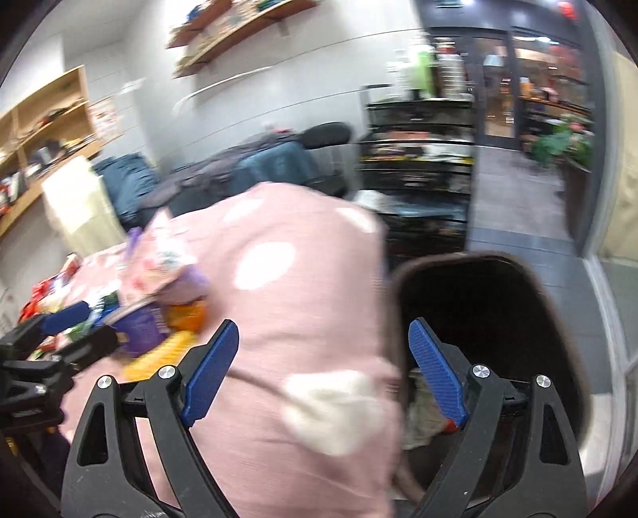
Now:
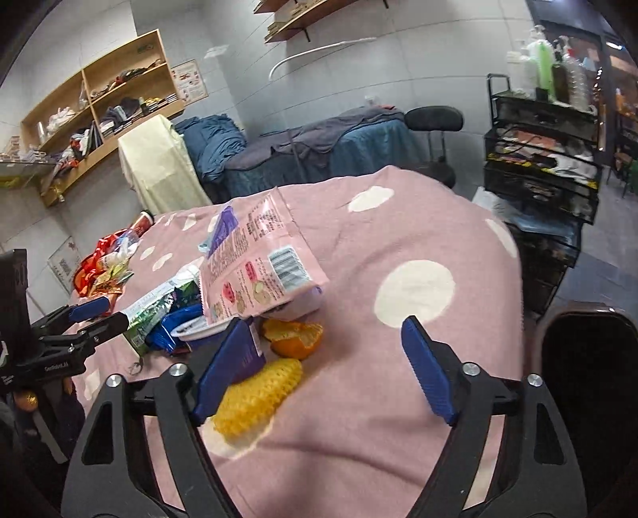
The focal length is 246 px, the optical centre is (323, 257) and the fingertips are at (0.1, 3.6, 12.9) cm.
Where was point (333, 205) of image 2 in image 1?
[216, 220]
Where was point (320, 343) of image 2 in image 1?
[204, 315]
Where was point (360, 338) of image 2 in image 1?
[227, 303]
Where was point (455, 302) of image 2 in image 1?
[295, 264]
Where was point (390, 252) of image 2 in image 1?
[248, 242]
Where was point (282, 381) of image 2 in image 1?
[176, 346]
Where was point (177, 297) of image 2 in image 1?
[106, 303]
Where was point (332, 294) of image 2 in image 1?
[210, 282]
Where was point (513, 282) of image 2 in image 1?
[360, 248]
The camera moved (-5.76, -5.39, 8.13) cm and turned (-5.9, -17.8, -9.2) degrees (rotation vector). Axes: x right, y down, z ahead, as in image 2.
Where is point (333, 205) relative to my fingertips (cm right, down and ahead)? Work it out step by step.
Same point in image 1: (216, 220)
Lens distortion: too large to triangulate
Estimated depth ~ 36.2 cm
Right of the camera ~ 1.4 cm
Down from the camera ~ -7.9 cm
Offset = (right, down, depth) - fingertips = (1.4, -7.9, 36.2) - (0.1, 3.6, 12.9) = (1.3, -11.5, 23.3) cm
Between the fingers? no
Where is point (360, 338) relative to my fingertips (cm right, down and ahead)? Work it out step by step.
Same point in image 1: (227, 303)
Lens distortion: small
Without the rotation = (227, 303) rotated by (5.9, 17.8, 9.2) degrees = (305, 266)
Disparity in y = 266 - 338 = -72 px
Pixels from centre = 266 - 257 = 9 px
Depth = (focal length * move down - pixels from centre * move ahead) / disparity = (246 * (-5.39) - 9 * 8.13) / (-72) = (-1325.94 - 73.17) / (-72) = -1399.11 / (-72) = 19.4 cm
Right of the camera ~ 3.0 cm
Down from the camera ~ 6.6 cm
Offset = (right, down, depth) - fingertips = (3.0, 6.6, 19.4) - (0.1, 3.6, 12.9) = (2.9, 3.0, 6.5) cm
Between the fingers? no
